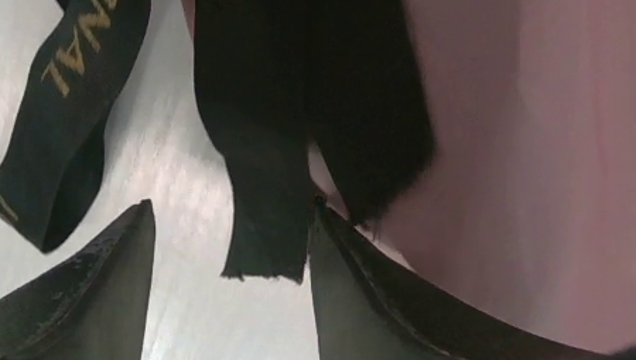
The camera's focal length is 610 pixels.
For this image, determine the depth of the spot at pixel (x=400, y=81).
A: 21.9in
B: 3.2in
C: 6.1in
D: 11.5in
C: 6.1in
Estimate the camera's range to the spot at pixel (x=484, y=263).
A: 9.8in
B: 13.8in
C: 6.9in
C: 6.9in
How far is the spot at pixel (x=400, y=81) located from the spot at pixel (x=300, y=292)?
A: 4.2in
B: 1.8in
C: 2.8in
C: 2.8in
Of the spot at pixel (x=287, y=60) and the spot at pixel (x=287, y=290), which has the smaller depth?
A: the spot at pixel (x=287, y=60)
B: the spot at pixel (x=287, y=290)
A: the spot at pixel (x=287, y=60)
